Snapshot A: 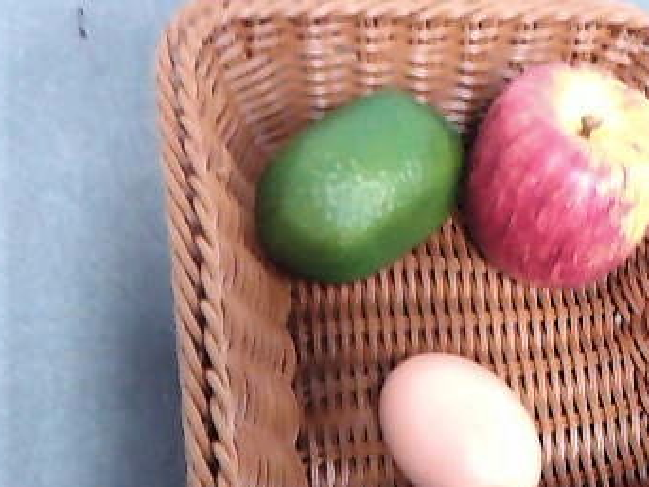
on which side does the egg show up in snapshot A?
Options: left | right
right
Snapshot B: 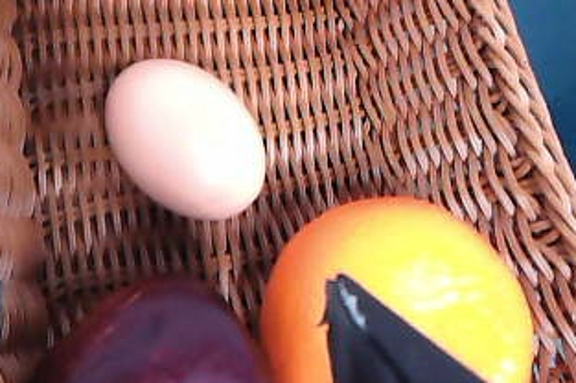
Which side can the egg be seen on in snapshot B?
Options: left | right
left
